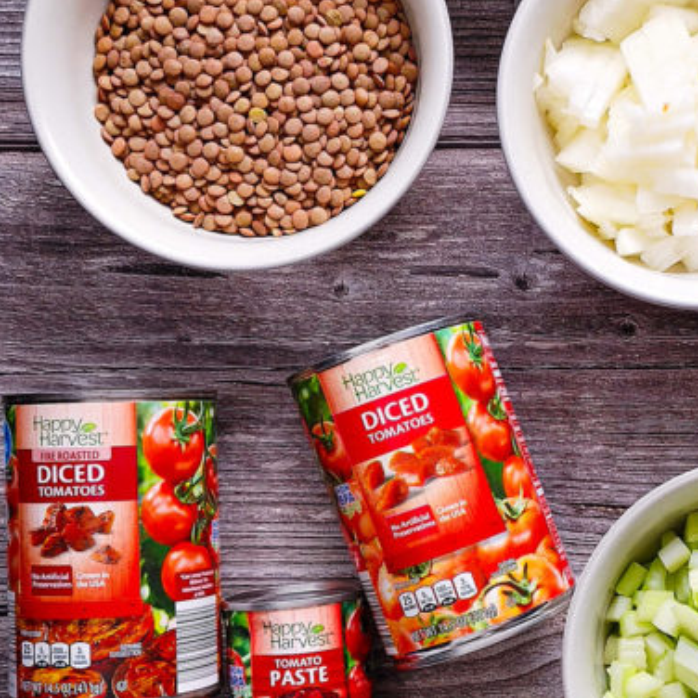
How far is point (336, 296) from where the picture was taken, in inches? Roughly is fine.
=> Looks like 24 inches.
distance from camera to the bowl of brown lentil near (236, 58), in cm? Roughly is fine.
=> 56 centimetres or so.
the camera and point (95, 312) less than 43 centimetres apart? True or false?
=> False.
